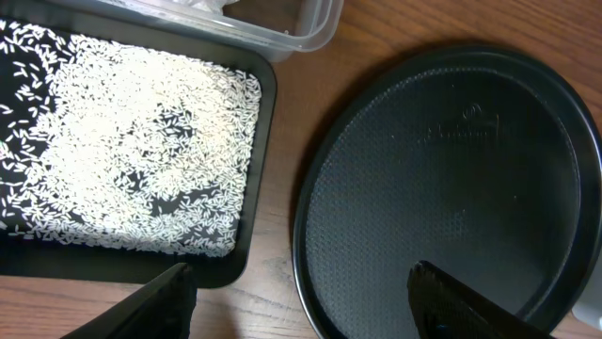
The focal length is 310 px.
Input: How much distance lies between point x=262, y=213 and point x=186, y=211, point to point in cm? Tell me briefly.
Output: Straight line: 6.7 cm.
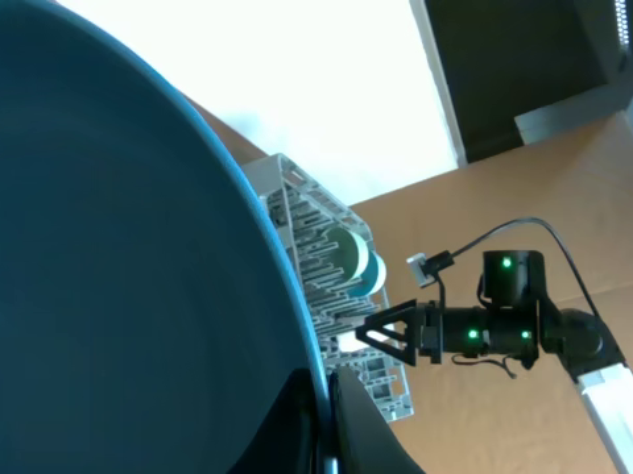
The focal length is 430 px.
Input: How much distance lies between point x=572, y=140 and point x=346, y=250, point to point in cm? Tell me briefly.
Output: Straight line: 68.5 cm.
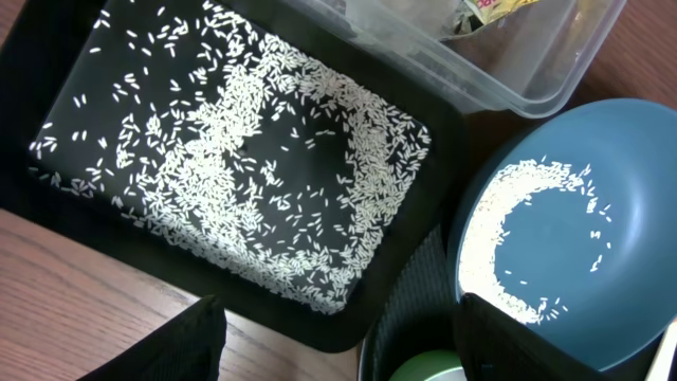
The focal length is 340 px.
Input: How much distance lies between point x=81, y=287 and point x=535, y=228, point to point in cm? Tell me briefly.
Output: Straight line: 34.7 cm.
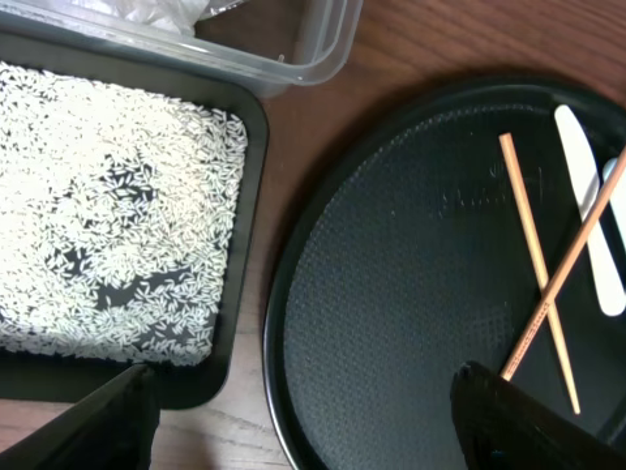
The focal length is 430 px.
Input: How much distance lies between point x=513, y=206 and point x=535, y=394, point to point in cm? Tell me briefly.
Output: Straight line: 15.5 cm.
